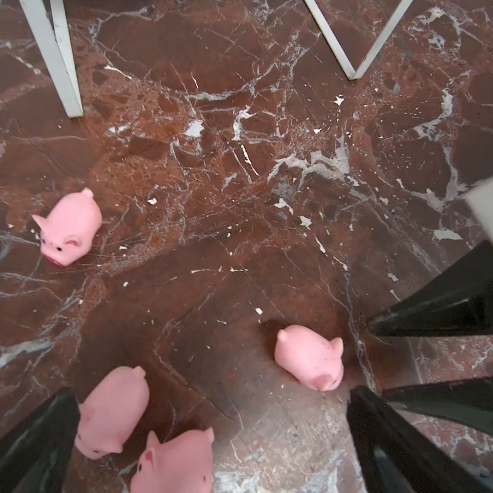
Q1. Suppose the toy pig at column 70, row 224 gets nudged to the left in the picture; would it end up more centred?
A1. no

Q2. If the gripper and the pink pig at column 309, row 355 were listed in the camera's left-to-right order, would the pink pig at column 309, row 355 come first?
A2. no

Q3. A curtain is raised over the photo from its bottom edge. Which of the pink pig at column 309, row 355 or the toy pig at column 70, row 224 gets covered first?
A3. the pink pig

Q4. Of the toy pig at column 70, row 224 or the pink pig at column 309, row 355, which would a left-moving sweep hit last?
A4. the toy pig

